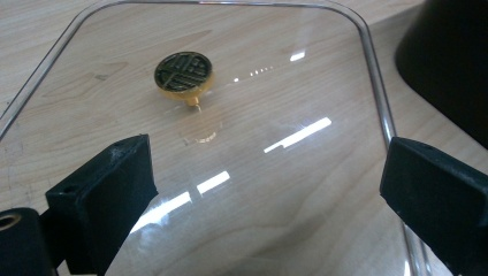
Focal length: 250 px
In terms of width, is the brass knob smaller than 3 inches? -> yes
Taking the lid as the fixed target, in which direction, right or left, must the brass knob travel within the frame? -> right
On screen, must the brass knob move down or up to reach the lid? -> down
